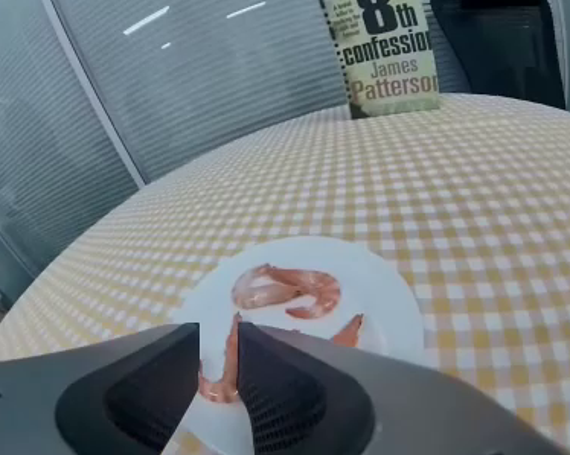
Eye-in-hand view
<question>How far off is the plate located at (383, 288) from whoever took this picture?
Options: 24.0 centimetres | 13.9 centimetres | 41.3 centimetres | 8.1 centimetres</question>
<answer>13.9 centimetres</answer>
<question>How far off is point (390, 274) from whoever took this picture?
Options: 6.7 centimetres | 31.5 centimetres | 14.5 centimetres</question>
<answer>14.5 centimetres</answer>
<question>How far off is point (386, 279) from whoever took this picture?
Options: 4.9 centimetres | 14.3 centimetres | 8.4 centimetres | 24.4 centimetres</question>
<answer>14.3 centimetres</answer>
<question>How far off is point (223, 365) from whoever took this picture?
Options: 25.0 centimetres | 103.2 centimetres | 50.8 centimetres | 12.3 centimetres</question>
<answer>12.3 centimetres</answer>
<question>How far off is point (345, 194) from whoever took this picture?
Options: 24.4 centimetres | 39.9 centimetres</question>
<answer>24.4 centimetres</answer>
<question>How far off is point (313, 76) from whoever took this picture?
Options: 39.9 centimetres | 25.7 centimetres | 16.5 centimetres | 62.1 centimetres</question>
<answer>62.1 centimetres</answer>
